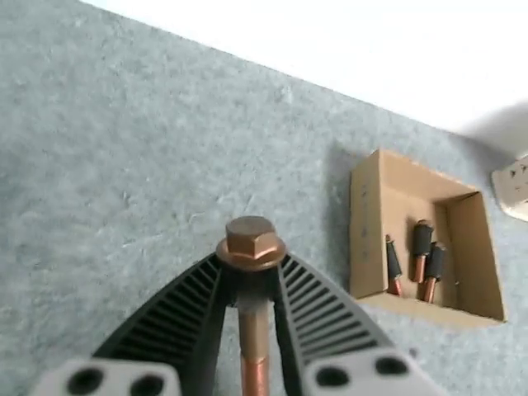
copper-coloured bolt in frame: yes
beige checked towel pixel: not in frame
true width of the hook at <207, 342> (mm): not found
